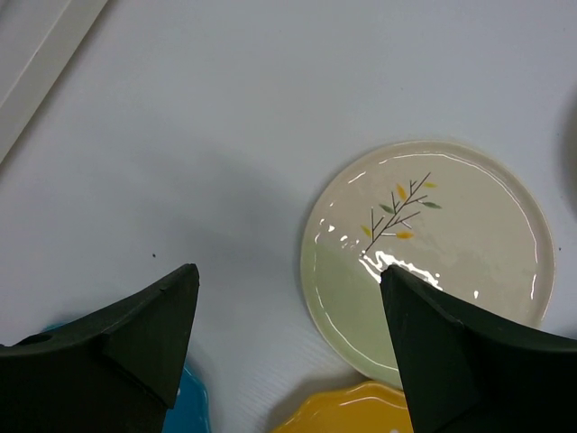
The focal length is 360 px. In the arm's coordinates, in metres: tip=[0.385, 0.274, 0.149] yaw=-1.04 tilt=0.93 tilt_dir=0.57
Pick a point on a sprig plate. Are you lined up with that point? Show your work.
Sprig plate: pixel (451, 225)
Going straight down, the gripper lands at: (301, 259)
Error right in the image ≈ 0.130 m
Error up in the image ≈ 0.027 m
Image right, in the arm's axes = (cos(yaw), sin(yaw)) = (cos(-1.04), sin(-1.04)) = (0.506, -0.862)
Image up, in the arm's axes = (-sin(yaw), cos(yaw)) = (0.862, 0.506)
Move = error right · image right + error up · image up = 0.130 · (0.506, -0.862) + 0.027 · (0.862, 0.506) = (0.089, -0.098) m
New position = tip + move = (0.385, 0.274) + (0.089, -0.098) = (0.474, 0.176) m
Distance to move = √(0.089² + (-0.098)²) = 0.132 m
Lined up (within 0.02 m)? 0.132 ≥ 0.02, so no
